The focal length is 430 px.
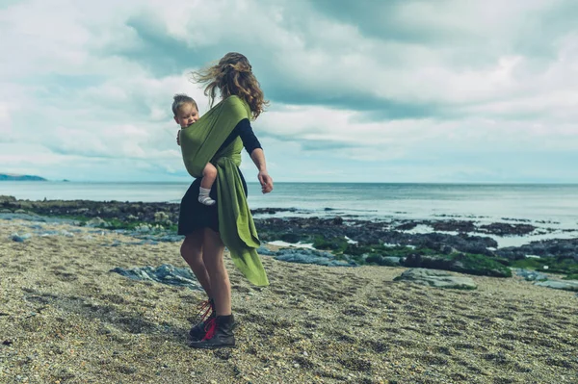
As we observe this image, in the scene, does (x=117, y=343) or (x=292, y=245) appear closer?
(x=117, y=343)

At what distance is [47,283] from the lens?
5.01 m

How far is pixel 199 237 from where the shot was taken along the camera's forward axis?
139 inches

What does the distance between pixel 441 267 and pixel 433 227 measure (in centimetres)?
1479

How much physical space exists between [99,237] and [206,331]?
9.29m

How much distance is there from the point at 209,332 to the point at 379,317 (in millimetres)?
2187

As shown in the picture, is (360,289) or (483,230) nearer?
(360,289)

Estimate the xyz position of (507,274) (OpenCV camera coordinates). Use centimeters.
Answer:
(503, 191, 980)

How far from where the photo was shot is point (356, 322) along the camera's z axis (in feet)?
15.1

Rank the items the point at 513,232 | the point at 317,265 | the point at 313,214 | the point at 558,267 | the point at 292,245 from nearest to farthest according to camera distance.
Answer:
the point at 317,265, the point at 558,267, the point at 292,245, the point at 513,232, the point at 313,214

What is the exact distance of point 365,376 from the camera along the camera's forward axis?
10.7 ft

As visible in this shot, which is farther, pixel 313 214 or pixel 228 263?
pixel 313 214

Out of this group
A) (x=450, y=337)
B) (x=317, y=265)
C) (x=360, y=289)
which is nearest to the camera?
(x=450, y=337)

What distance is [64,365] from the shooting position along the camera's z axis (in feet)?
9.91

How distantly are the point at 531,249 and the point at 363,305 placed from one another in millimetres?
13387

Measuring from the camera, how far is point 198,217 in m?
3.41

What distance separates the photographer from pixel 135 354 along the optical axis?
3336 millimetres

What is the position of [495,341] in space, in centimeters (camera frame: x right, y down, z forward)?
(209, 151, 430)

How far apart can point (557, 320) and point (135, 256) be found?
23.2ft

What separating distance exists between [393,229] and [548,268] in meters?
10.6

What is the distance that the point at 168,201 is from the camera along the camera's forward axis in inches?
2020

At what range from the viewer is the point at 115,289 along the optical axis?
199 inches

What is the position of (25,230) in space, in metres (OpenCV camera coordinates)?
(-7.60, 1.11, 12.27)
